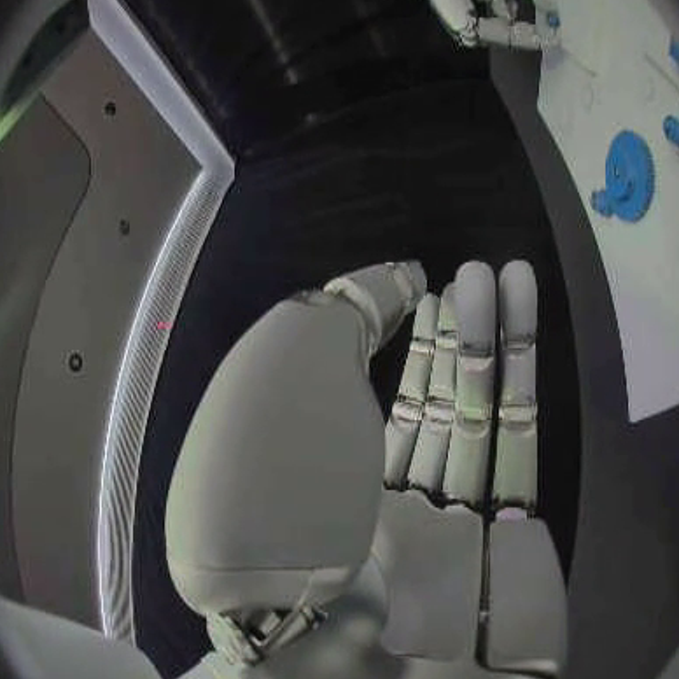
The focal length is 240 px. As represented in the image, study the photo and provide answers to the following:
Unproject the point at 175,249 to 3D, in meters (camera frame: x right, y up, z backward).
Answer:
(-0.954, 0.423, -1.172)

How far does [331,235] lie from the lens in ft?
2.637

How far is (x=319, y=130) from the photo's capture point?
1.058 metres

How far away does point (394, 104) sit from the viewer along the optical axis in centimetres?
85.7

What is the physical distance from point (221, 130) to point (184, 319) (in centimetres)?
96.0

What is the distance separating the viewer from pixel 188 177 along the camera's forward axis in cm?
118.7

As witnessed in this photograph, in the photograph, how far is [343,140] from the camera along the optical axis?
36.78 inches

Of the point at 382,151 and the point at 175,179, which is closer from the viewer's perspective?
the point at 382,151

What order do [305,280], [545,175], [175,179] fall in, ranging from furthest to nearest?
[175,179], [305,280], [545,175]

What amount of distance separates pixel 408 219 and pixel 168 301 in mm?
1291

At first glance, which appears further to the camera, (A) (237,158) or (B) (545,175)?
(A) (237,158)

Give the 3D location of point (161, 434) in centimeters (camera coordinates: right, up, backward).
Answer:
(-89.5, -36.9, -96.7)

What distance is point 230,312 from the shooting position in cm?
95.5

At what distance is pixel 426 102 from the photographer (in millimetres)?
776

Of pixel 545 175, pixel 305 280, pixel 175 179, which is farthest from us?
pixel 175 179

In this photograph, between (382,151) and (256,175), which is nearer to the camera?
(382,151)

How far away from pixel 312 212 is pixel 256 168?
683mm

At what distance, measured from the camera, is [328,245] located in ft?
2.613

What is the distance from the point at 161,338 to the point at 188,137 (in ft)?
3.239

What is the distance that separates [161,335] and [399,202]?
1.328 metres

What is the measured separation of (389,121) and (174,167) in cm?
124.5

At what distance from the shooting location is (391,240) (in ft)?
2.275

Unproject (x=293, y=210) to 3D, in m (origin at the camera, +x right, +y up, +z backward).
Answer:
(-0.200, 0.435, -0.947)
